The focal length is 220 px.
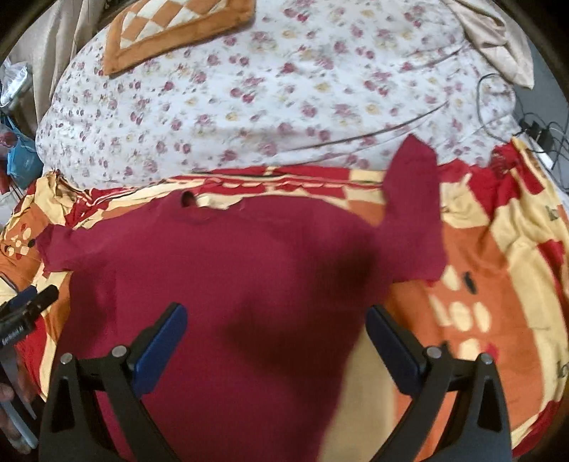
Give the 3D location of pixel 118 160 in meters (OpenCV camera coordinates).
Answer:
(-0.379, -0.201, 0.400)

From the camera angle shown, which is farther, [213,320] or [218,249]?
[218,249]

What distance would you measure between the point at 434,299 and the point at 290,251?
161 millimetres

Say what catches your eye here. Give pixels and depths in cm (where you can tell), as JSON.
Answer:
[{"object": "small maroon T-shirt", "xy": [227, 277], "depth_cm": 20.4}, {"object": "charger", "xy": [533, 128]}]

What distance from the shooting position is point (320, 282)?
0.20 m

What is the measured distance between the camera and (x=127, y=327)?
0.597 feet

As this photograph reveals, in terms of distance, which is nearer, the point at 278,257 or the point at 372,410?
the point at 372,410

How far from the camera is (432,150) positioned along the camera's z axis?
30.8 cm

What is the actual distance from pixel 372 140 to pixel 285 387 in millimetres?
392

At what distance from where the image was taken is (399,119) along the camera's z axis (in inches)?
12.11

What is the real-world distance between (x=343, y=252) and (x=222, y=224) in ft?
0.44

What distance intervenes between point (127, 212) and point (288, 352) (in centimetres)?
36.8

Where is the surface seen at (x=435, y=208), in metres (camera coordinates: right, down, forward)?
(0.236, -0.052, 0.255)

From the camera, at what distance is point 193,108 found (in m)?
0.35

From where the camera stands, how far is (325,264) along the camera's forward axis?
209 millimetres

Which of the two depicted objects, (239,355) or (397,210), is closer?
(239,355)

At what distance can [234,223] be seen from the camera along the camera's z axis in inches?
9.54

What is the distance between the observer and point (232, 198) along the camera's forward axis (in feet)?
1.09
